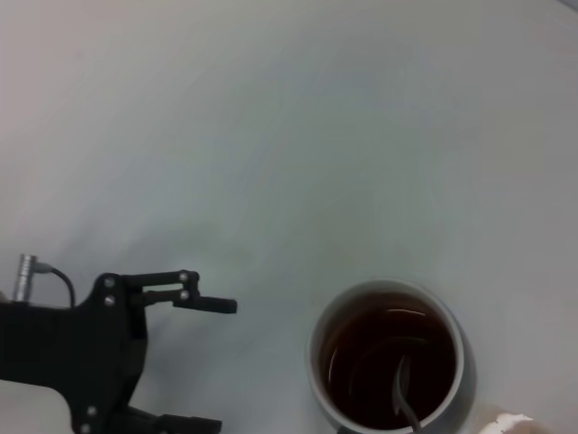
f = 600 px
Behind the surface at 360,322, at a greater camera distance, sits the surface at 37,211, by 14.8 cm.
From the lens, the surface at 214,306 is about 32.0 cm away.
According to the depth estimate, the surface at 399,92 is 46.3 cm from the camera.
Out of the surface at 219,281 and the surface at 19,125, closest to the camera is the surface at 219,281.
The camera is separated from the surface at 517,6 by 46.9 cm.
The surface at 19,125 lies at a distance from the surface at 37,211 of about 9.7 cm.
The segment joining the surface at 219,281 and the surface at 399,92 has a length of 19.9 cm.
